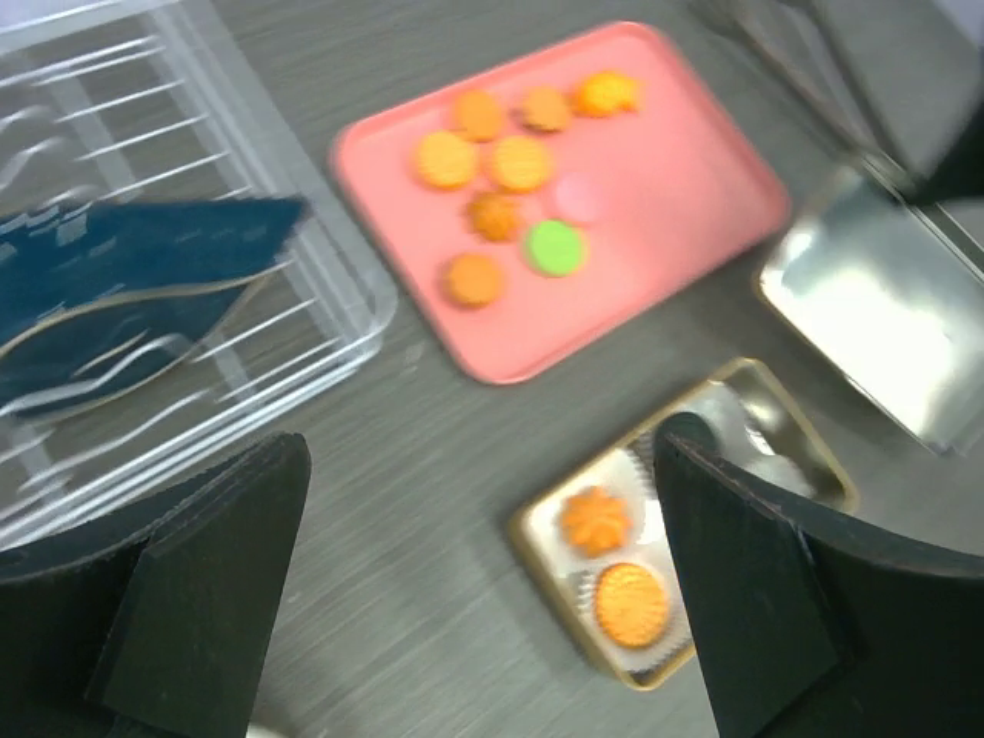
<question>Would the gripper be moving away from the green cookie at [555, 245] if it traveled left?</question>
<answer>yes</answer>
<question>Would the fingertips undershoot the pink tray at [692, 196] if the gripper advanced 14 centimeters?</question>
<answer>yes</answer>
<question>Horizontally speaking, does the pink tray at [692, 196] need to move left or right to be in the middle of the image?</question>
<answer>left</answer>
